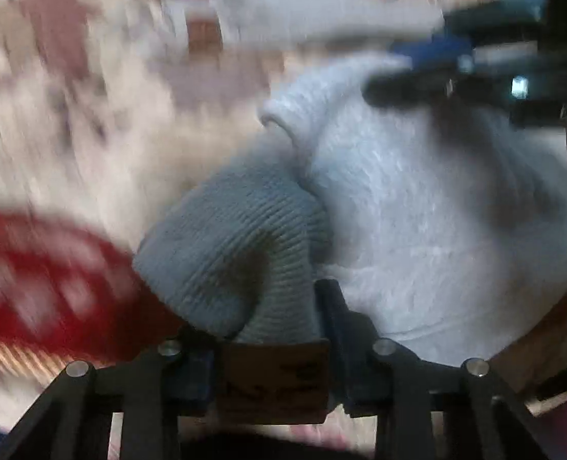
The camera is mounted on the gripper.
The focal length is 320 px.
Q: I want the one farther from the camera, point (120, 408) or point (111, 214). Answer in a sentence.
A: Of point (120, 408) and point (111, 214), the more remote from the camera is point (111, 214).
Q: Is it point (157, 370) or point (104, 171) that's farther from the camera? Answer in a sentence.
A: As for point (157, 370) and point (104, 171), the farther away is point (104, 171).
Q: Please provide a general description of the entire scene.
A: A crumpled grey-blue cloth lies over a cream patterned covering, with a red patterned area on the left. Dark mechanical parts are visible along the bottom edge and in the upper right corner. The image is somewhat blurry.
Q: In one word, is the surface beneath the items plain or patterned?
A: Patterned
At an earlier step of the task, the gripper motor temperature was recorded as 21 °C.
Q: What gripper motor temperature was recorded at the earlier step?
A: The recorded gripper motor temperature was 21 °C.
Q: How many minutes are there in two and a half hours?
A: There are 150 minutes in two and a half hours.
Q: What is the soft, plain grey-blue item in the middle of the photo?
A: It is a crumpled piece of cloth.
